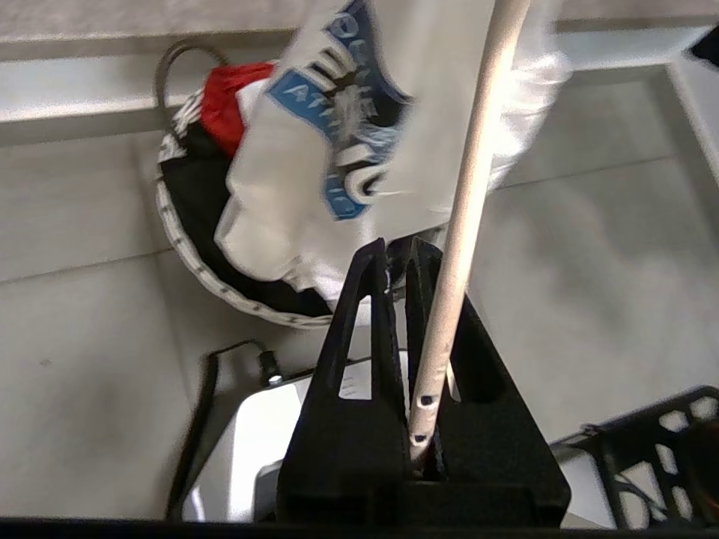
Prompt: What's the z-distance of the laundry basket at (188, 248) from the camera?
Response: about 576 millimeters

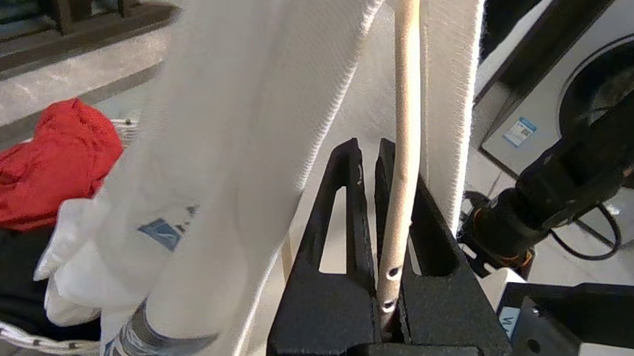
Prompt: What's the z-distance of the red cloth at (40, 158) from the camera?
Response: about 580 millimeters

